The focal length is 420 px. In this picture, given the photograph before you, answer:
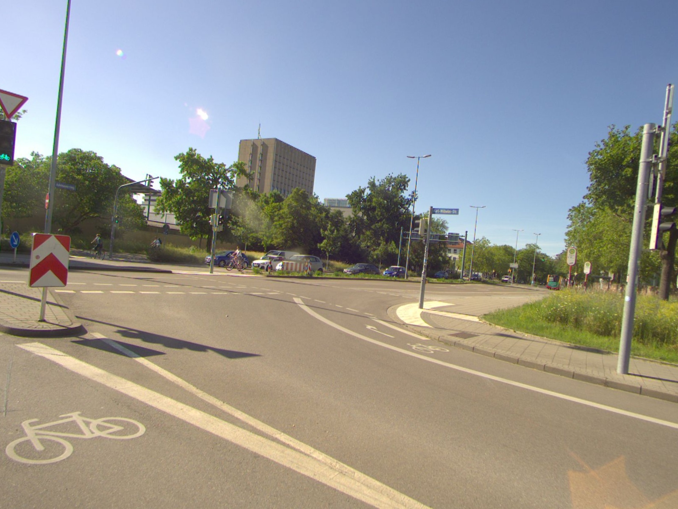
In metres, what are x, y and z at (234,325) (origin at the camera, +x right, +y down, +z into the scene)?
(-2.13, 1.40, 8.53)

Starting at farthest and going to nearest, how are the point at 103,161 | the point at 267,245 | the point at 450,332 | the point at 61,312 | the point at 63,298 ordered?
the point at 267,245, the point at 103,161, the point at 450,332, the point at 63,298, the point at 61,312

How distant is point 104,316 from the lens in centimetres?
789

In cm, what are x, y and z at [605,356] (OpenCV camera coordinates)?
(613, 225, 949)

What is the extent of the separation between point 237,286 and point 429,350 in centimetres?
1015

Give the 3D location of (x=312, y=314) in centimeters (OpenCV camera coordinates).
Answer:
(-71, 158, 1132)

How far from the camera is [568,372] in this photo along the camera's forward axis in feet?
25.4

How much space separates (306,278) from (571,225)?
51927 mm

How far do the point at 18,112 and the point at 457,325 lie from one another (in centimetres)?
1150

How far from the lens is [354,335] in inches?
360

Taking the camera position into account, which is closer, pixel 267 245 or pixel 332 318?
pixel 332 318

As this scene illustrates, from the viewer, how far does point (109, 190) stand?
34.5m

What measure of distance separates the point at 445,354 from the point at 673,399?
3.76 meters

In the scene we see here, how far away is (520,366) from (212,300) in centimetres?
779

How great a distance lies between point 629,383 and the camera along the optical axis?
23.6 feet

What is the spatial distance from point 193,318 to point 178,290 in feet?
14.6

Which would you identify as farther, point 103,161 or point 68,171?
point 103,161

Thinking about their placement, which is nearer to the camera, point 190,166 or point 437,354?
point 437,354

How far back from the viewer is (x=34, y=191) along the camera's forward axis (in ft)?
109

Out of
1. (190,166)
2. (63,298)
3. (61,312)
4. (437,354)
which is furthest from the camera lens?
(190,166)

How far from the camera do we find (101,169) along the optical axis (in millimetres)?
34816

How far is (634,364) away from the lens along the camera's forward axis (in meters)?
8.79

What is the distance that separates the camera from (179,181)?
154 feet
